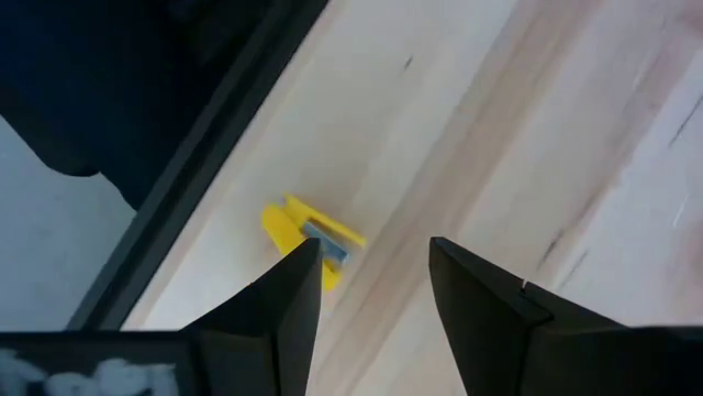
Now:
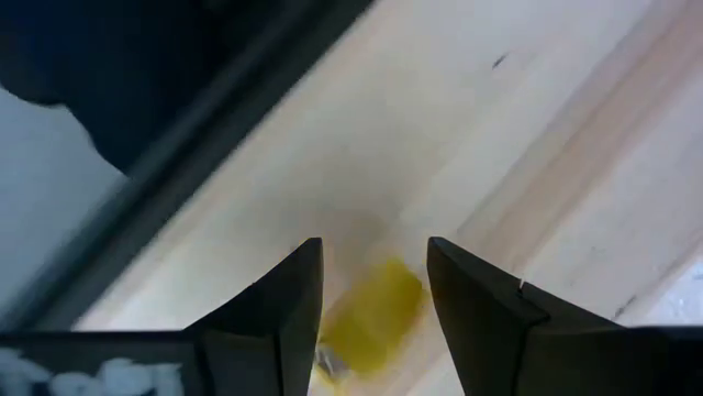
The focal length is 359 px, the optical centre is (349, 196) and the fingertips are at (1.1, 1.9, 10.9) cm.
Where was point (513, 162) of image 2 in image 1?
[434, 142]
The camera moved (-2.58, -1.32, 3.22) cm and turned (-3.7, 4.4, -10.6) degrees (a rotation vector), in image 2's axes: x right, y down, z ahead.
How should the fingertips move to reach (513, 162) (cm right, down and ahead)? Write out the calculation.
Match in image 1: (434, 142)
Lens distortion: small
With the camera's turn undone = (434, 142) rotated by (3.7, -4.4, 10.6) degrees = (417, 133)
Shift in x = 417 − 513 = -96 px
Pixels from centre = 417 − 349 = 68 px
Depth = (focal length × move right − pixels from centre × move ahead) / shift = (359 × (-2.58) − 68 × 3.22) / (-96) = (-926.22 − 218.96) / (-96) = -1145.18 / (-96) = 11.9 cm
Right of the camera = (x − centre x) × depth / focal length = (513 − 349) × 11.9 / 359 = 5.4 cm
Down from the camera = (y − centre y) × depth / focal length = (162 − 196) × 11.9 / 359 = -1.1 cm
From the fingertips = (right, down, depth) − fingertips = (5.4, -1.1, 11.9) − (1.1, 1.9, 10.9) = (4.3, -3.0, 1.0) cm
If I closed now, would that point be between the fingertips? no
